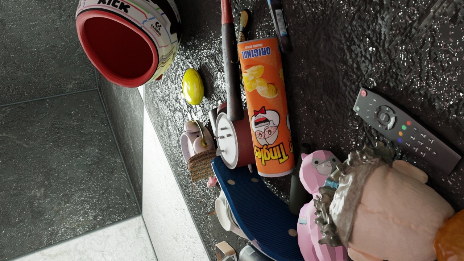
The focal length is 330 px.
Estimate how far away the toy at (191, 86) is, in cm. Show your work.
Edge pixels: (193, 68), (193, 105)
Real size parallel to the image plane ≈ 9.2 cm
Apparent size = 105 − 68 = 37 px
Distance from the camera = focal length × real size / apparent size = 330 × 9.2 / 37 = 82.1 cm
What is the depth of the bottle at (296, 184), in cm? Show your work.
Edge pixels: (303, 143), (297, 215)
Real size parallel to the image plane ≈ 11.2 cm
Apparent size = √((303 − 297)² + (215 − 143)²) = 72 px
Distance from the camera = focal length × real size / apparent size = 330 × 11.2 / 72 = 51.3 cm
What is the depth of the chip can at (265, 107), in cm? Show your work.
Edge pixels: (257, 39), (279, 176)
Real size parallel to the image plane ≈ 22.0 cm
Apparent size = √((279 − 257)² + (176 − 39)²) = 139 px
Distance from the camera = focal length × real size / apparent size = 330 × 22.0 / 139 = 52.2 cm
